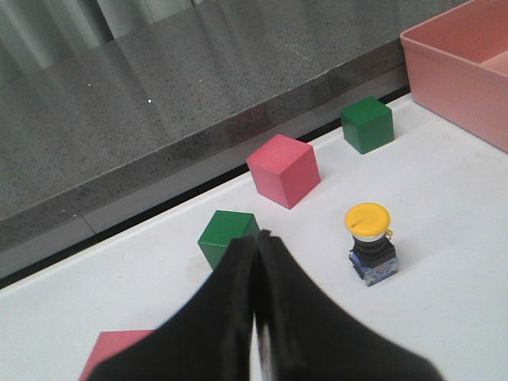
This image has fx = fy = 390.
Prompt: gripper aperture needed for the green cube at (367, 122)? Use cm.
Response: 6.8 centimeters.

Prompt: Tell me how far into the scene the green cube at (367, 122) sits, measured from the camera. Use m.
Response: 0.491 meters.

